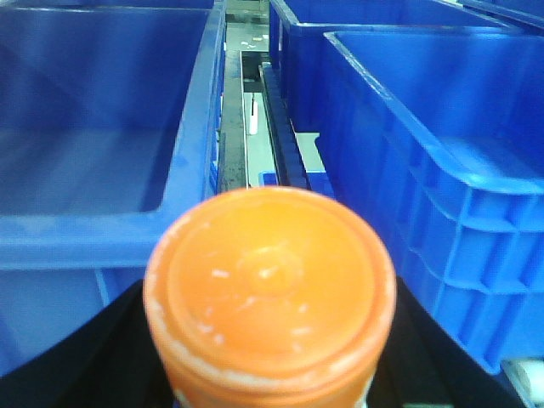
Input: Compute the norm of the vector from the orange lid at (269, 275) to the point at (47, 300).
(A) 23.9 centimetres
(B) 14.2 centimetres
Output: B
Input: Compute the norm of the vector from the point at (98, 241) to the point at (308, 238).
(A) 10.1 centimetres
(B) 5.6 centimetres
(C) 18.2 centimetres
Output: A
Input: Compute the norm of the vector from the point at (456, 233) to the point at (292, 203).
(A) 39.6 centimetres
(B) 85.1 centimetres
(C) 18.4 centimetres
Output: C
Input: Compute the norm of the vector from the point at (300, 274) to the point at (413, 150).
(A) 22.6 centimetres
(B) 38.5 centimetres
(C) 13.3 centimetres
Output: A
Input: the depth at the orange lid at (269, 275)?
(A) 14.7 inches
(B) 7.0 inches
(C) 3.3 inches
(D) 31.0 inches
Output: C
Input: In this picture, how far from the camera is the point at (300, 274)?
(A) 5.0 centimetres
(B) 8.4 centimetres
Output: B
